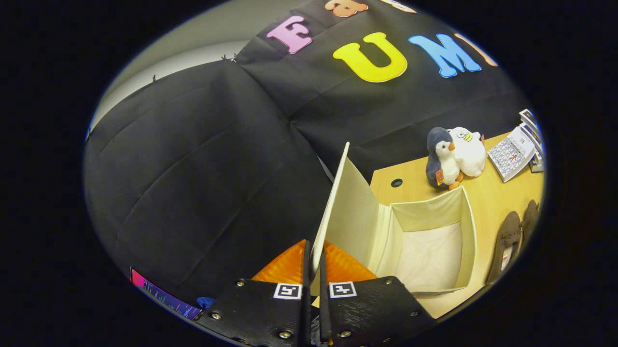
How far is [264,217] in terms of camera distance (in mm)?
683

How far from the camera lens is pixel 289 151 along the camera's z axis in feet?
2.729

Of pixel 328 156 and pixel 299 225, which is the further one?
pixel 328 156

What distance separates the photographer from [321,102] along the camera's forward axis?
0.757m

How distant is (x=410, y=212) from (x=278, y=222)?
0.585m

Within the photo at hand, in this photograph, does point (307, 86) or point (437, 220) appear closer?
point (437, 220)

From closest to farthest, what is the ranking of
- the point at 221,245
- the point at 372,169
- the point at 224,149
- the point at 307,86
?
the point at 221,245, the point at 224,149, the point at 307,86, the point at 372,169

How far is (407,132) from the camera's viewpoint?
0.670 meters

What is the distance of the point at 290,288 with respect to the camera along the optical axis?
64mm

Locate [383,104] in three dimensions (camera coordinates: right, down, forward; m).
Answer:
(0.340, -0.418, 0.636)

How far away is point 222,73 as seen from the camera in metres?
0.585

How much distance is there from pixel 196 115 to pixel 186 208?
1.497 feet

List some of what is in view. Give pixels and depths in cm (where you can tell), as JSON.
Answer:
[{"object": "white calculator", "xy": [512, 154]}, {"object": "cream fabric storage box", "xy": [468, 231]}, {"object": "white plush toy", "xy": [468, 149]}, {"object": "grey-and-white plush penguin", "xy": [442, 161], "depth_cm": 37.1}, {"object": "light wooden table", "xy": [488, 197]}]

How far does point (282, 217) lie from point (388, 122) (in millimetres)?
760

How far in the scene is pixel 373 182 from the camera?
791 mm

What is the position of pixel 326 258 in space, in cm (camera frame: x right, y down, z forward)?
(1.0, 6.9, 10.7)

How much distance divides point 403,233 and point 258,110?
0.894 m

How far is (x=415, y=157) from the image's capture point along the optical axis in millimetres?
732
